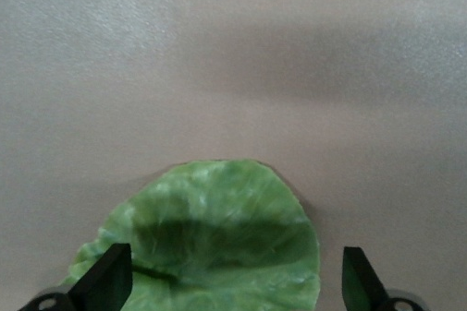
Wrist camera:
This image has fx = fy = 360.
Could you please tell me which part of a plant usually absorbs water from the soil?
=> The roots
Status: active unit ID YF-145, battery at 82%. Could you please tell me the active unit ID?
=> YF-145
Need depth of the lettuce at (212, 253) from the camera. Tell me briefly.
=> It's 16.4 cm away.
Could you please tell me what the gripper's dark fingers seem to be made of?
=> Black plastic or rubber
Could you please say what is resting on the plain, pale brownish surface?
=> A green leafy item
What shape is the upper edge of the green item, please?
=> Rounded, like an arch
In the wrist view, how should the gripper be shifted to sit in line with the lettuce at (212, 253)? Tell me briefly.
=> The move is 1.2 cm left and 0.5 cm up.
